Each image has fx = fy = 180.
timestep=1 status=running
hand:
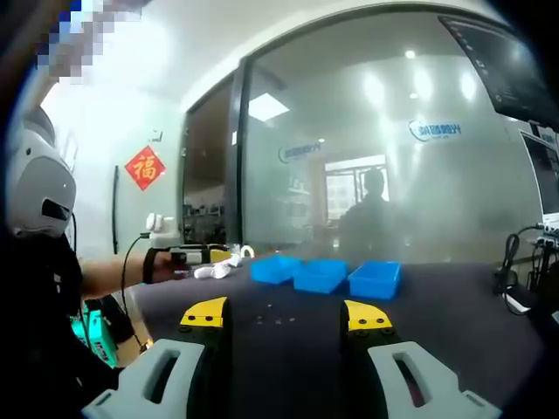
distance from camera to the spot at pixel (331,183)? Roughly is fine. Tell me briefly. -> Roughly 77 cm.
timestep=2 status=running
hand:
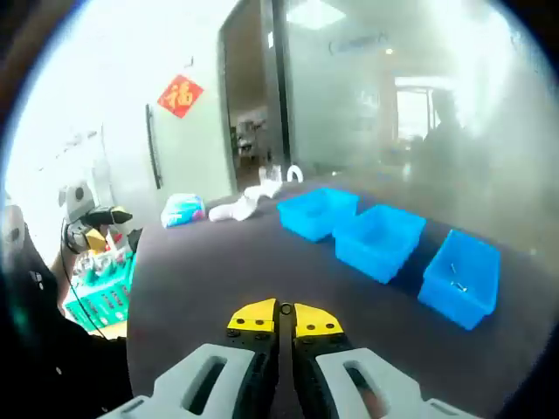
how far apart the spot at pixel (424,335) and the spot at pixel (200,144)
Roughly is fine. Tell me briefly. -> That's roughly 178 cm.
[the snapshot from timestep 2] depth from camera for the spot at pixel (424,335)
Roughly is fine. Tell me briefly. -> Close to 14 cm.
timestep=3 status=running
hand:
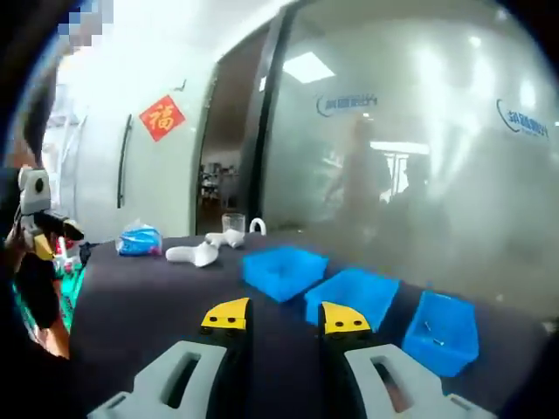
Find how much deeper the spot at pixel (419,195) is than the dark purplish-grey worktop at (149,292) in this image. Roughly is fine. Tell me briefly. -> Around 16 cm deeper.
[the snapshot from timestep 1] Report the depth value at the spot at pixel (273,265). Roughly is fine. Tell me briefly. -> Looks like 68 cm.
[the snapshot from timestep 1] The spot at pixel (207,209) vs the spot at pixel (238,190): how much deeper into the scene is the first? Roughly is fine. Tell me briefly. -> My estimate is 37 cm.
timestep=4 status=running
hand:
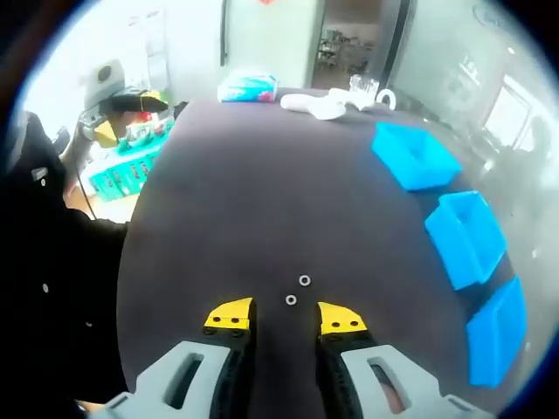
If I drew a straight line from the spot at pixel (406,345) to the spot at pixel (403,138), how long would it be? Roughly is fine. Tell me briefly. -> That's roughly 34 cm.
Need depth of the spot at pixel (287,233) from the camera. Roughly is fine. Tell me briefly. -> Looks like 18 cm.
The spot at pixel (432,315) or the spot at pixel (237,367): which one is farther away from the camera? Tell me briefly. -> The spot at pixel (432,315), by depth.
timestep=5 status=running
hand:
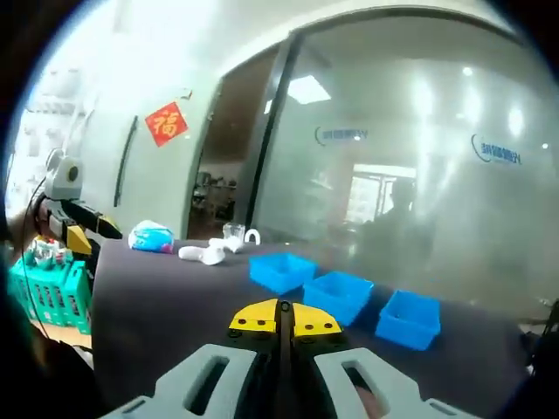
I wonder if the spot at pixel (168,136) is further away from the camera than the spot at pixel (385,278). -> Yes.
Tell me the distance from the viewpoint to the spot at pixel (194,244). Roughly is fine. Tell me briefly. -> That's 60 cm.
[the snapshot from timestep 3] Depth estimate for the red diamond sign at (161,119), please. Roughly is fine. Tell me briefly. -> About 114 cm.
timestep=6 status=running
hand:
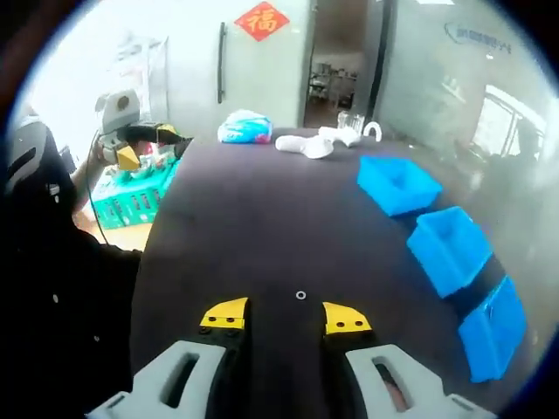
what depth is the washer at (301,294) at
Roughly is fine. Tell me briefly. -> Depth: 18 cm.
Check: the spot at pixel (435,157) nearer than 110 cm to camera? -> Yes.
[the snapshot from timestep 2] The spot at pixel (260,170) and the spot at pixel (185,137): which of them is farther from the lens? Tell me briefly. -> I'd go with the spot at pixel (185,137).
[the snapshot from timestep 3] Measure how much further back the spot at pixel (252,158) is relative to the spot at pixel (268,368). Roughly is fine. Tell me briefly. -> 65 cm behind.
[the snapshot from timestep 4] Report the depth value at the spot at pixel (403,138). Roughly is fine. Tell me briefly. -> Around 28 cm.
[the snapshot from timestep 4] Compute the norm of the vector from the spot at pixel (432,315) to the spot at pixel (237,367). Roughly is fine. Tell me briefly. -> They're about 20 cm apart.
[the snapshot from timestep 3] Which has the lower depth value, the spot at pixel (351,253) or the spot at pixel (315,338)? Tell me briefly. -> It looks like the spot at pixel (315,338) is nearer.
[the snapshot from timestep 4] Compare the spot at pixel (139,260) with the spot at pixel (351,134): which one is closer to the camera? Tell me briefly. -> The nearer one is the spot at pixel (139,260).
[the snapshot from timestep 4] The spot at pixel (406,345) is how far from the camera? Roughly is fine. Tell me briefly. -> That's 12 cm.
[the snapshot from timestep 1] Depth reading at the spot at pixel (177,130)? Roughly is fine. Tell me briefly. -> Around 155 cm.
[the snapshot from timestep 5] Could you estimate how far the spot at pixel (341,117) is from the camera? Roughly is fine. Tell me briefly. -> 68 cm, roughly.
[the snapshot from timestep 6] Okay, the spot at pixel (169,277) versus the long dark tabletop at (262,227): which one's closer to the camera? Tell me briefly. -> That's the spot at pixel (169,277).
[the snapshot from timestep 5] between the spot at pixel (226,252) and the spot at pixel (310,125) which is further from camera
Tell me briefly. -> The spot at pixel (310,125), it's more distant.
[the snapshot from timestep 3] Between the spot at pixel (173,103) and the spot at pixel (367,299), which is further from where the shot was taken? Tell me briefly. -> Farther: the spot at pixel (173,103)
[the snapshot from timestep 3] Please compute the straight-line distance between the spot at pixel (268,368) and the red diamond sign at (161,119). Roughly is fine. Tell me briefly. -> Just about 176 cm.
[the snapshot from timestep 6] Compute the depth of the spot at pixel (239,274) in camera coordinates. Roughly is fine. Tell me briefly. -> Approximately 19 cm.
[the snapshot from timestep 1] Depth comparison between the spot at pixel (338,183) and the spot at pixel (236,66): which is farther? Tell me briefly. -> The farther one is the spot at pixel (236,66).
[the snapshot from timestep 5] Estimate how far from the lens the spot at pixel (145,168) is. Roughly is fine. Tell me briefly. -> I'd say 119 cm.
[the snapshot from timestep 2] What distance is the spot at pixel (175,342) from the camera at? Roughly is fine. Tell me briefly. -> Maybe 16 cm.
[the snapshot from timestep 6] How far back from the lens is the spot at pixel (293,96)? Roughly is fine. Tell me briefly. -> It's roughly 136 cm from the lens.
